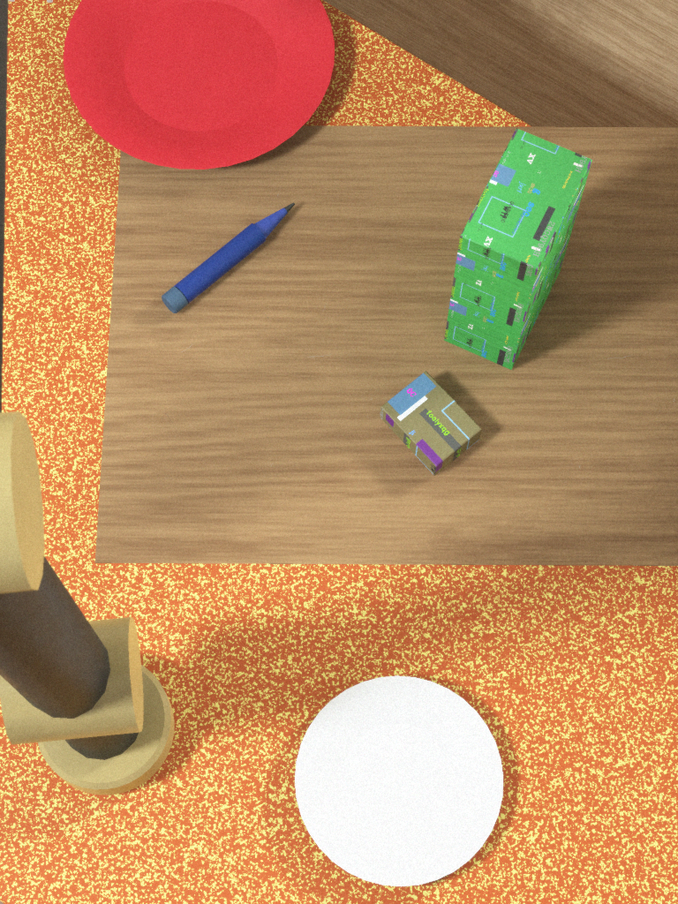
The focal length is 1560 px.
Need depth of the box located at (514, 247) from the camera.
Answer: approximately 1090 mm
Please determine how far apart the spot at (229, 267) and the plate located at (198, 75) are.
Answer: approximately 192 mm
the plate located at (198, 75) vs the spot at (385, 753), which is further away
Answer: the plate located at (198, 75)
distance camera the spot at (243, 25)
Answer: approximately 1360 mm
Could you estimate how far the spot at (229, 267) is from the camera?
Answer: approximately 1267 mm
